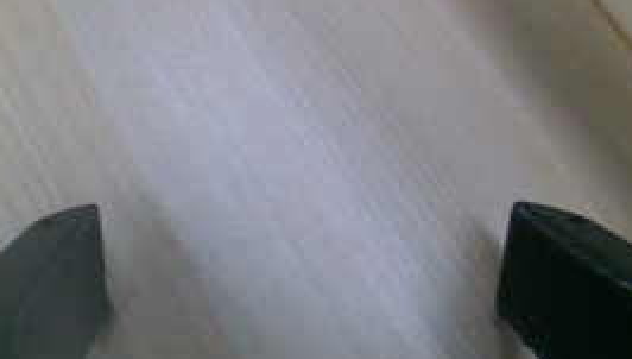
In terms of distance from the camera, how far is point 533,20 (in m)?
0.129

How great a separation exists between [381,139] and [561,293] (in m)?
0.050

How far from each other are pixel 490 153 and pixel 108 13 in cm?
9.4

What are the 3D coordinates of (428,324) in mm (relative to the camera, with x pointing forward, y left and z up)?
(104, -22, -29)

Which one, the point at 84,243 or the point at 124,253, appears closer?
the point at 84,243

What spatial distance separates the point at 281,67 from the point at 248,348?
2.46 inches

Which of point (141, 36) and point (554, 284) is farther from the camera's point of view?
point (141, 36)

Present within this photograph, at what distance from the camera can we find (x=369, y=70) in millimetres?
121

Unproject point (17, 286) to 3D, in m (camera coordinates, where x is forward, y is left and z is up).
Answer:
(0.061, 0.038, -0.014)

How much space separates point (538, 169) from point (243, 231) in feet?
0.211

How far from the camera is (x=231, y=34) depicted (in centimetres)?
12.2

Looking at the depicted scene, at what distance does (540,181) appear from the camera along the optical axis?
116 millimetres

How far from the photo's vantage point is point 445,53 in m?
0.124

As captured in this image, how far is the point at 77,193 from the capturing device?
0.347ft

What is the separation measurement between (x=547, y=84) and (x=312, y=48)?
5.4cm

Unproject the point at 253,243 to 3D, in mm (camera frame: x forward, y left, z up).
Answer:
(106, 13, -13)

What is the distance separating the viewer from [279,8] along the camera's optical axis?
125mm

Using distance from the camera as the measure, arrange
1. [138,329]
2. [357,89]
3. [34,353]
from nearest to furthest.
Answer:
[34,353]
[138,329]
[357,89]

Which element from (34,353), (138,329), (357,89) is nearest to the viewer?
(34,353)

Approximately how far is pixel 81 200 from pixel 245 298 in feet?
0.134

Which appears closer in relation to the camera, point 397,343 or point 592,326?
point 592,326

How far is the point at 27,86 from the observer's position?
4.43 inches

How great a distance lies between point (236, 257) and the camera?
10.4 centimetres
